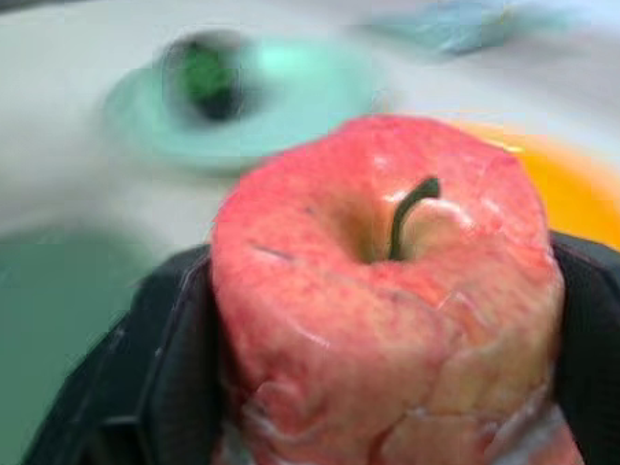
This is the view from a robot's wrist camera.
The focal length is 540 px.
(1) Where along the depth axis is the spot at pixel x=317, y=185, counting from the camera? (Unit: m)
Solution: roughly 0.086 m
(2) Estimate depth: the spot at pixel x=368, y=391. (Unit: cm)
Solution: roughly 6.5 cm
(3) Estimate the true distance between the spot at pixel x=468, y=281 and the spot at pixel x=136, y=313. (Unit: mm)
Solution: roughly 44 mm
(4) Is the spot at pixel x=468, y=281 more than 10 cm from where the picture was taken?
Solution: no
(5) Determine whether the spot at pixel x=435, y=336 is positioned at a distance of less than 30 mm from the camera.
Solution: no
